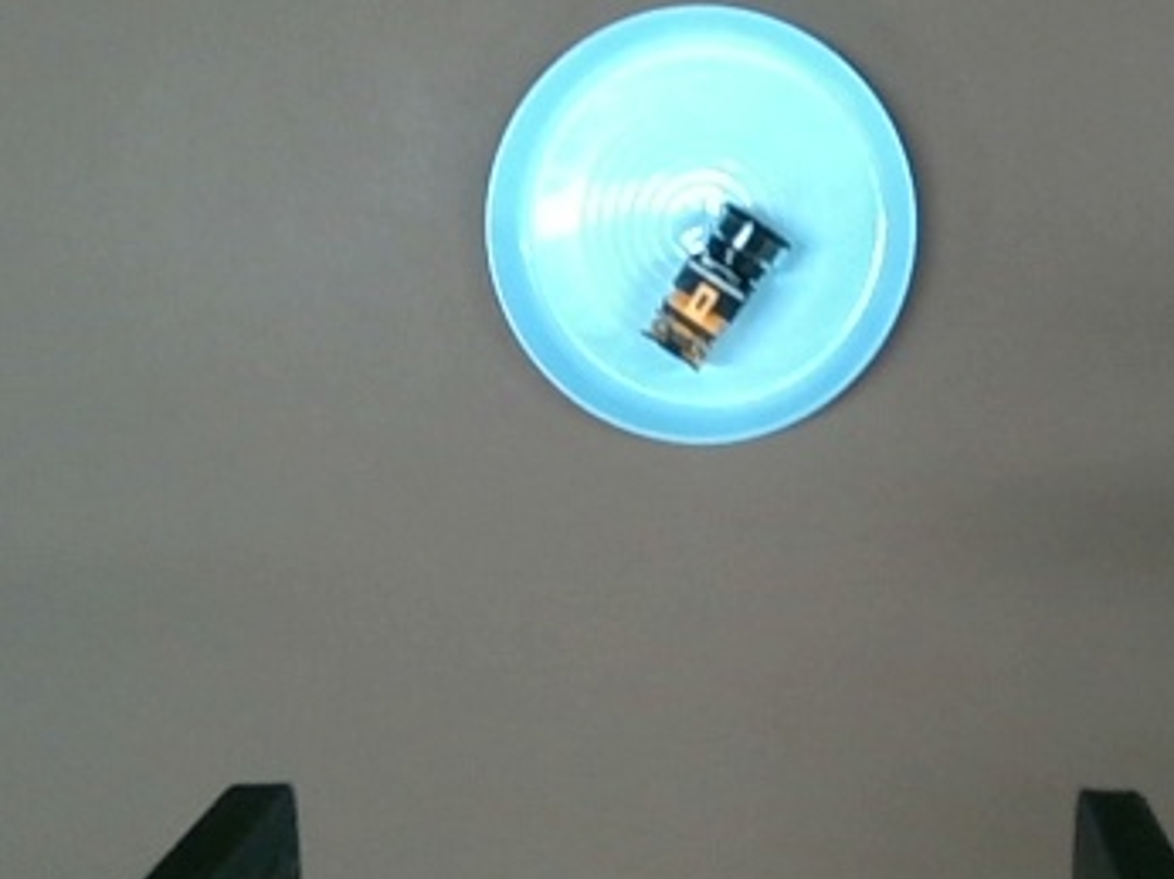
> Is the breadth of the light-blue plate smaller than 20 in? Return a boolean.
True
> Distance of the light-blue plate from the lens? In inches, please. Round it.
22 in
